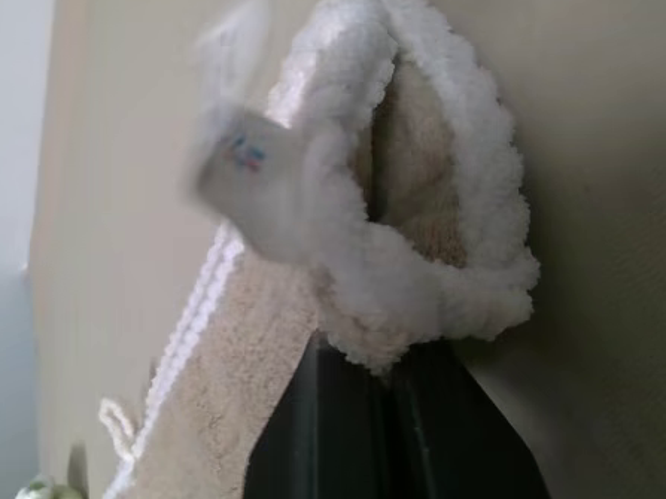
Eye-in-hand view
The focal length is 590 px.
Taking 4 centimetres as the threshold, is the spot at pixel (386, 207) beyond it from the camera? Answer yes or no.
Yes

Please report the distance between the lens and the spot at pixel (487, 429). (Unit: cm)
Looks like 6.3 centimetres.

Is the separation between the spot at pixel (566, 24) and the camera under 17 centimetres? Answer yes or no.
Yes

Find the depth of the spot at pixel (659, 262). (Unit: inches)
About 2.9 inches from the camera.

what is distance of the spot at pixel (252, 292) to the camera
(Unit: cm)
It's 12.3 centimetres away.

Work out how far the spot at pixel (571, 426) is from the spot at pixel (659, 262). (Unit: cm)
~2.5 centimetres

